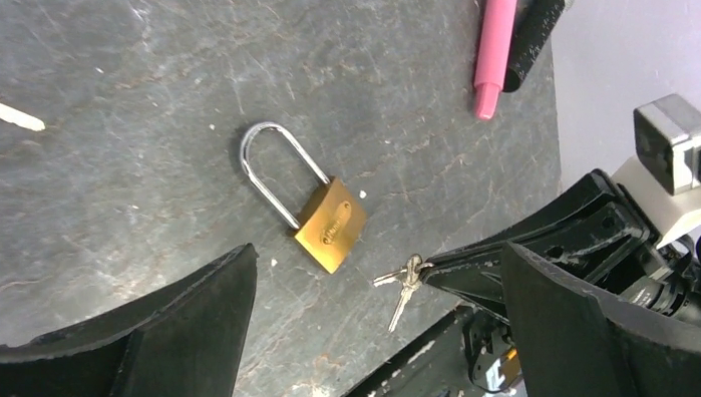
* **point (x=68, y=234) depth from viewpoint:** 217 mm
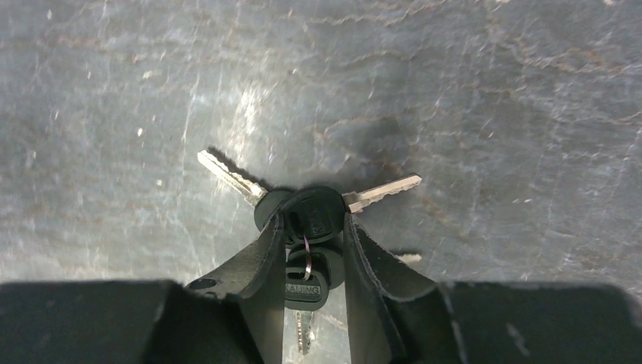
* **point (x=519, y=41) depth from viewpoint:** 124 mm
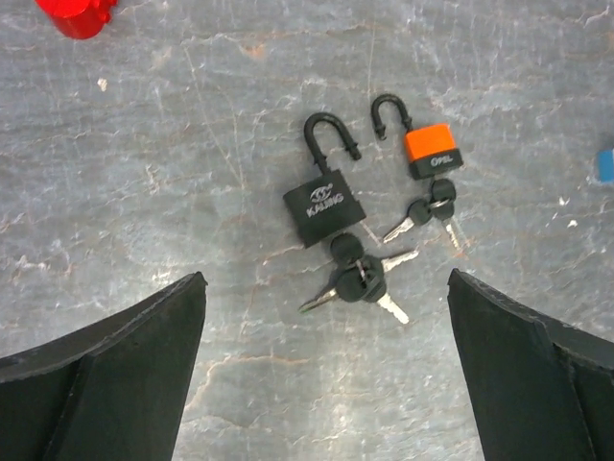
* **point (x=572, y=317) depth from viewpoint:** 396 mm
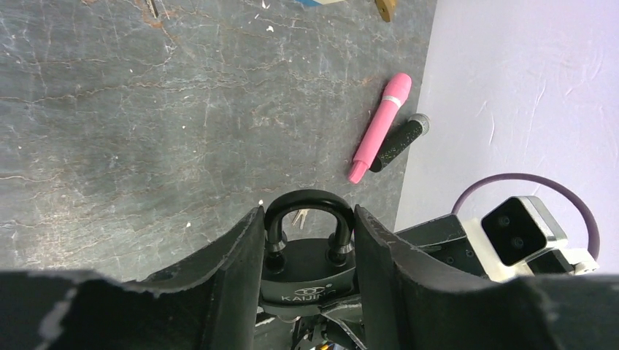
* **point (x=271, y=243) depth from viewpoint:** 136 mm
